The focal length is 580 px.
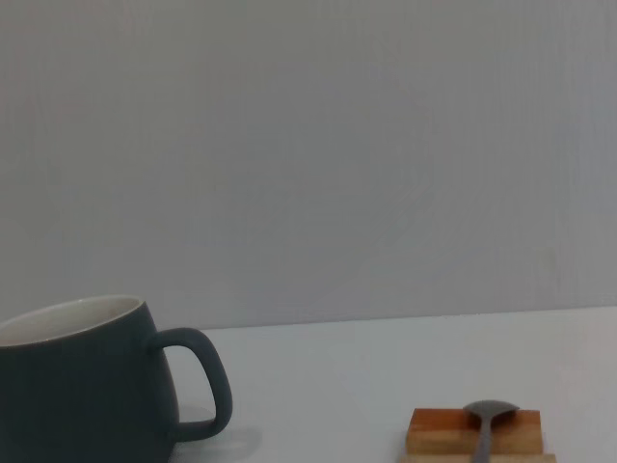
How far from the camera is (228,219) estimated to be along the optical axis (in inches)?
20.41

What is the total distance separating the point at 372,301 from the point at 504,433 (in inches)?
9.46

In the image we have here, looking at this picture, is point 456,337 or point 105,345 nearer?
point 105,345

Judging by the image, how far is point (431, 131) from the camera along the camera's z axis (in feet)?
1.548

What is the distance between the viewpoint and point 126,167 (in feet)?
1.706

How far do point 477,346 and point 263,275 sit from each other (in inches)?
7.76

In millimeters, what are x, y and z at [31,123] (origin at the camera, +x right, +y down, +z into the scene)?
(-251, -96, 522)

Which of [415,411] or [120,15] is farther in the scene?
[120,15]

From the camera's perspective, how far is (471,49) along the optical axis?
45.1cm

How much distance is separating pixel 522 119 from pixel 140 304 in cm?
32.0

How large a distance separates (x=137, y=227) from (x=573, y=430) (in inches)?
15.34

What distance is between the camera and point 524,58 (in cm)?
44.8

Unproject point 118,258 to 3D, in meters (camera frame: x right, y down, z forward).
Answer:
(-0.184, 0.023, 0.548)

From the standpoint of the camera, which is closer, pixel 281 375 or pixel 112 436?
pixel 112 436

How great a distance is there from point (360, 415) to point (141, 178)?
0.295m

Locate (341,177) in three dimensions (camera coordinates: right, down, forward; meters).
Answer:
(0.023, -0.046, 0.492)

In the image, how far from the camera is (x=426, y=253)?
0.497m

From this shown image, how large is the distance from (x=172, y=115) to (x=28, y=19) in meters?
0.144

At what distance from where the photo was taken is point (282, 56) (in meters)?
0.473

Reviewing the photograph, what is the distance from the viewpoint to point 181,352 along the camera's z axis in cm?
50.7

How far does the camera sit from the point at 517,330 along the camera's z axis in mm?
452
